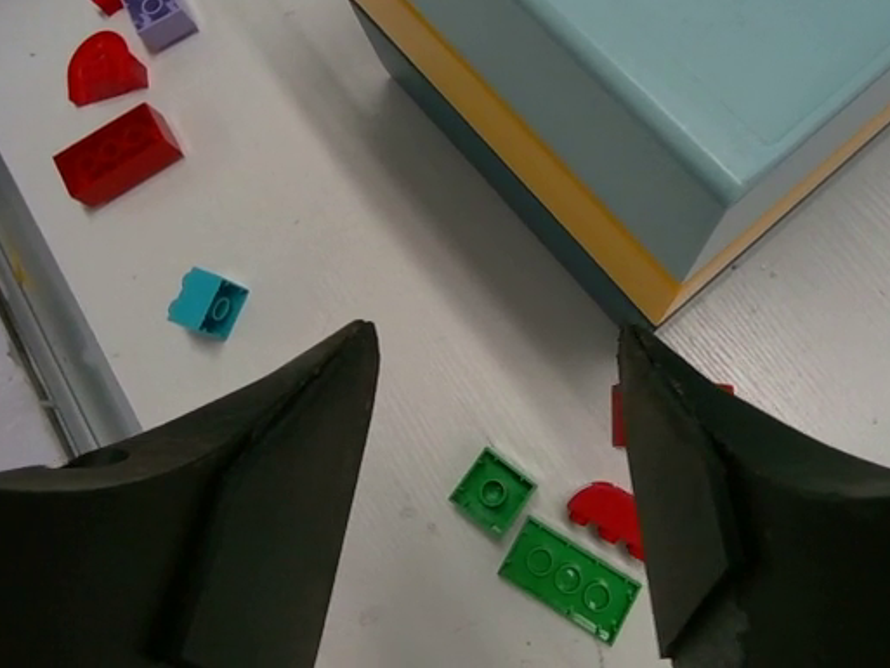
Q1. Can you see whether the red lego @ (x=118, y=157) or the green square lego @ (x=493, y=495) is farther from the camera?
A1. The red lego.

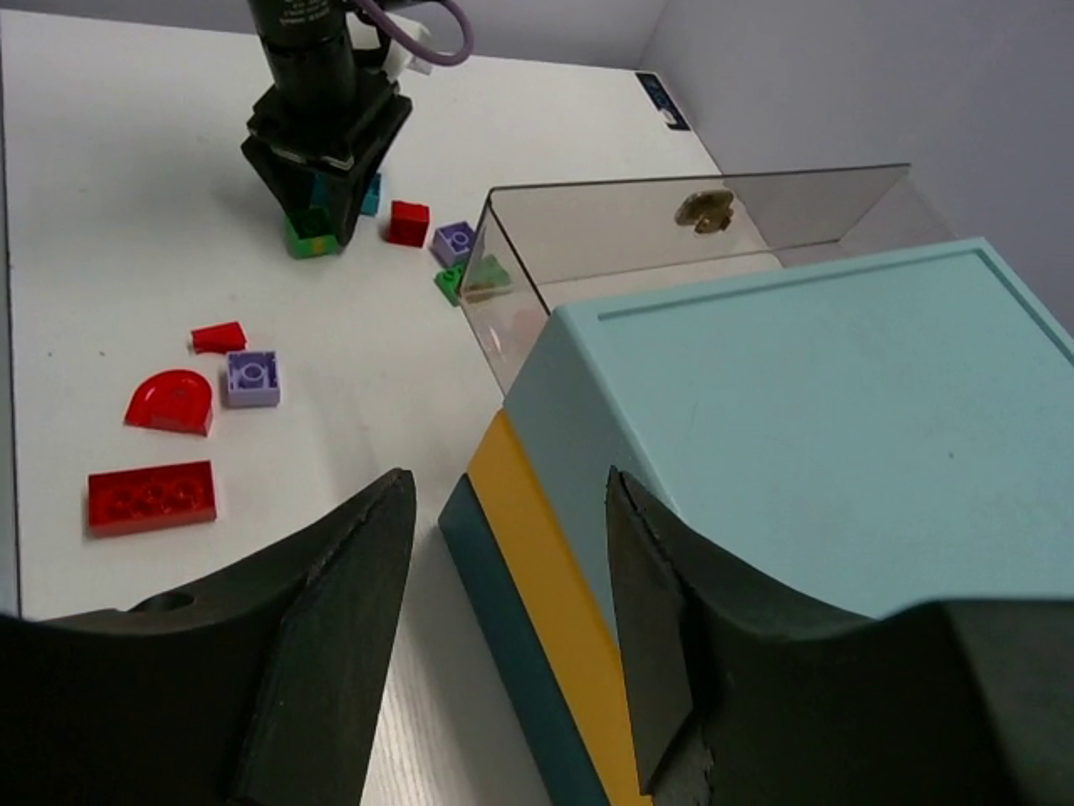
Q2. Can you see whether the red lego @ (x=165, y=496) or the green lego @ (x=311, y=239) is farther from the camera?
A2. The green lego.

